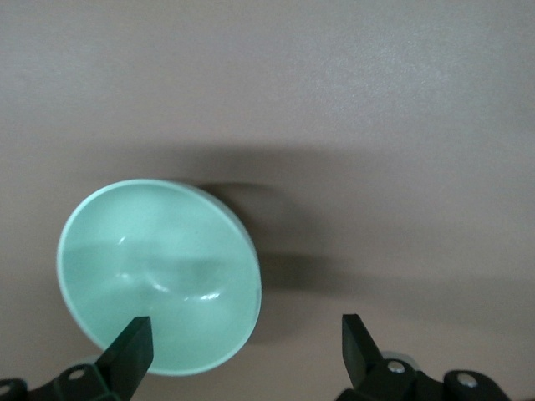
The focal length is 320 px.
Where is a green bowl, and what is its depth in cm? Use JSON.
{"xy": [153, 248], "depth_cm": 25.2}
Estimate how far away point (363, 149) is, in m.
0.216
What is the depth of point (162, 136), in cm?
23.3
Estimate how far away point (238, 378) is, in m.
0.276
